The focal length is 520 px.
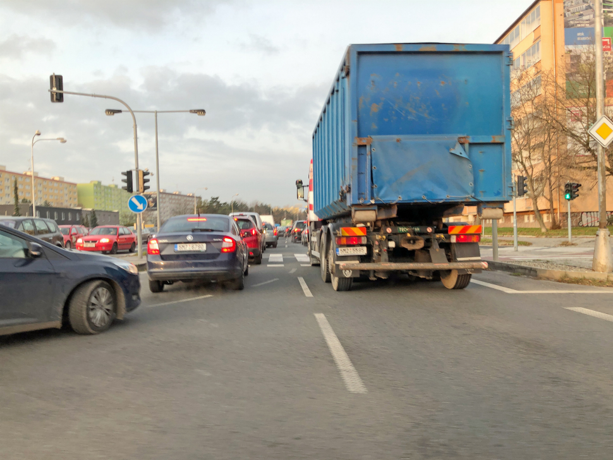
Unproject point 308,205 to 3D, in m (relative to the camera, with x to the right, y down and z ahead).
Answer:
(0.08, -0.85, 17.59)

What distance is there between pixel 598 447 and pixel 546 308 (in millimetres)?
4906

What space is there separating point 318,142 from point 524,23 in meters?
46.0

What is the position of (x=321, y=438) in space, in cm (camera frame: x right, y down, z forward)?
(9, 123, 304)

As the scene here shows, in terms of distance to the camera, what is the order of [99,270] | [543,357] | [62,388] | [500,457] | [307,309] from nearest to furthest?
[500,457], [62,388], [543,357], [99,270], [307,309]

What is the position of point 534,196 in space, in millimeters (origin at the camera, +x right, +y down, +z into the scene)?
(16686, -2469, 37625)

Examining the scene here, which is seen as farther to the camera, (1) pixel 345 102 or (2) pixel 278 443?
(1) pixel 345 102

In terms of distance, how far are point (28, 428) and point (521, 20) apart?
186 feet

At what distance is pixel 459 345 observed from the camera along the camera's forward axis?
527cm

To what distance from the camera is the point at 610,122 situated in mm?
11125

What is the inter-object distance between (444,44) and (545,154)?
3136 cm

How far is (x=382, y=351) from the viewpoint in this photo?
5070 millimetres

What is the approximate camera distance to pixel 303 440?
9.87ft

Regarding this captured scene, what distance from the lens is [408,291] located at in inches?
368

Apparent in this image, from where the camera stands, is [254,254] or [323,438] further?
[254,254]

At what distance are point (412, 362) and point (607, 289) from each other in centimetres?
660

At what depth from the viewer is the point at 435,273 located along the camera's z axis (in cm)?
1041

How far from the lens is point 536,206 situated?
127ft

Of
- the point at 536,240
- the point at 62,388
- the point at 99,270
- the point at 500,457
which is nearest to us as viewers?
the point at 500,457

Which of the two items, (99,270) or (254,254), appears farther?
(254,254)

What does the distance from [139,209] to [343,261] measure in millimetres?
10838

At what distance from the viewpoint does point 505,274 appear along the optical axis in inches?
500

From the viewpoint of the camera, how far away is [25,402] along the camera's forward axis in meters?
3.65
